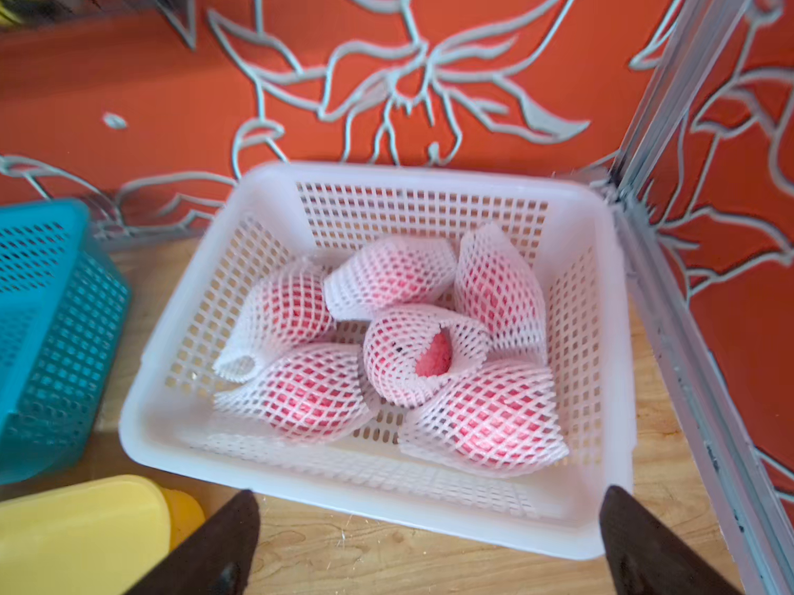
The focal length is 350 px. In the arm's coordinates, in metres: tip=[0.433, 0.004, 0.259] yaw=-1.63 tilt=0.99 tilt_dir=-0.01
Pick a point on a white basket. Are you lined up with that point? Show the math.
White basket: pixel (418, 173)
Where the gripper would land if lowered vertically: (450, 518)
Gap right in the image ≈ -0.024 m
Gap up in the image ≈ 0.264 m
Image right, in the arm's axes = (cos(yaw), sin(yaw)) = (cos(-1.63), sin(-1.63)) = (-0.059, -0.998)
Image up, in the arm's axes = (-sin(yaw), cos(yaw)) = (0.998, -0.059)
Move = gap right · image right + gap up · image up = -0.024 · (-0.059, -0.998) + 0.264 · (0.998, -0.059) = (0.265, 0.008) m
New position = tip + move = (0.433, 0.004) + (0.265, 0.008) = (0.698, 0.012) m
Length of the move = √(0.265² + 0.008²) = 0.265 m
Lined up (within 0.02 m)? 0.265 ≥ 0.02, so no
